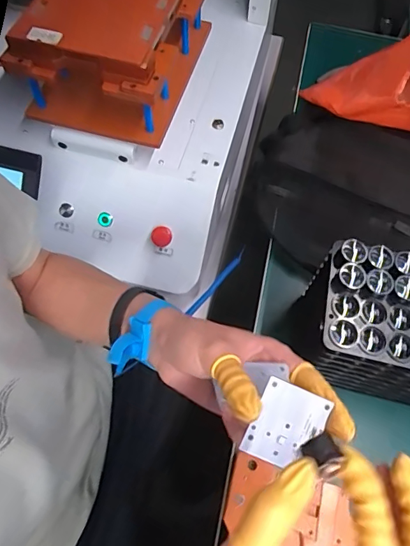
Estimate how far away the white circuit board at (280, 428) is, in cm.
26.3
